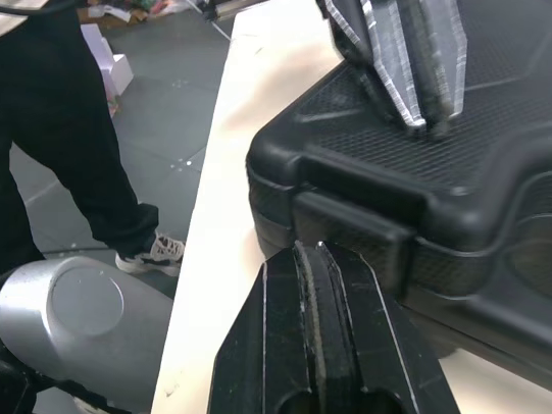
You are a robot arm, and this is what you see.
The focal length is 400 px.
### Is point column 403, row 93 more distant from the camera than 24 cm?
No

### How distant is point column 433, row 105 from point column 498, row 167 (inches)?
Just about 0.8 in.

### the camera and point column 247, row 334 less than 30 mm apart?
No

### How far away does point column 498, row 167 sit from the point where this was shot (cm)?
It's 9.3 cm away.

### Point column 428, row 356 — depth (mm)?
61 mm or so.

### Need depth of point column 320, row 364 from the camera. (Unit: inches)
2.3 in or so.

